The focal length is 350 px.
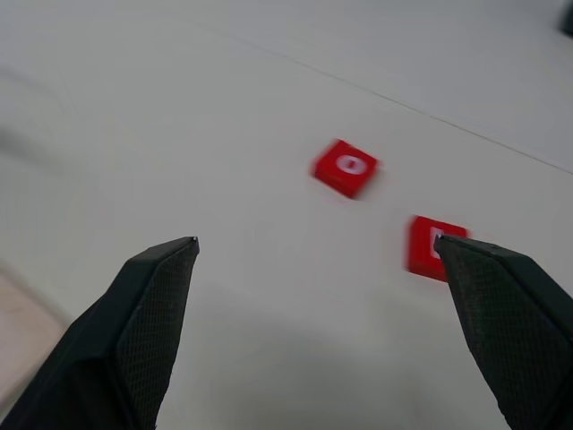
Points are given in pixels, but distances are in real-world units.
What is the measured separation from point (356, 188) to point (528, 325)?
0.151m

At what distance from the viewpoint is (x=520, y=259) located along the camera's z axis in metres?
0.076

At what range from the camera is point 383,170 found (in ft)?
0.775

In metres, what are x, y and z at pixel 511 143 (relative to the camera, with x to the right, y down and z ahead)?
(0.178, -0.055, 0.272)

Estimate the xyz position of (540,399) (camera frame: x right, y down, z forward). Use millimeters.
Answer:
(46, 33, 63)

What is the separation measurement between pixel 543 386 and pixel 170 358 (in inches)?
2.94

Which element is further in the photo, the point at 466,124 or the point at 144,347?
the point at 466,124

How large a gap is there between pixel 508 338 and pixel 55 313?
167 millimetres

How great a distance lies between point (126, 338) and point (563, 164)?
32.1 centimetres

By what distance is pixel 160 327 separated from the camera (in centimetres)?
7.4

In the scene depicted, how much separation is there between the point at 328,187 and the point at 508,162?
0.473 ft

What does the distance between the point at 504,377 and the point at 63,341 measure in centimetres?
8.6

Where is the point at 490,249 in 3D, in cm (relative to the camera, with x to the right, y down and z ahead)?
(4.9, 0.8, 8.3)

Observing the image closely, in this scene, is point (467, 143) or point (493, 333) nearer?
point (493, 333)

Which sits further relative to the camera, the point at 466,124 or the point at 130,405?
the point at 466,124

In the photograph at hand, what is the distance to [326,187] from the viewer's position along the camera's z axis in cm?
22.2

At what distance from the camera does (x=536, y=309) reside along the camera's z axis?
6.4 centimetres

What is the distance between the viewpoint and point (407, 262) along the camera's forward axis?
188mm

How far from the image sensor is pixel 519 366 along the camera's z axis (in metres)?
0.069

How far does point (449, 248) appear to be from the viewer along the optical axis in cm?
9.8

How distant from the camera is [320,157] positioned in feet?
0.727
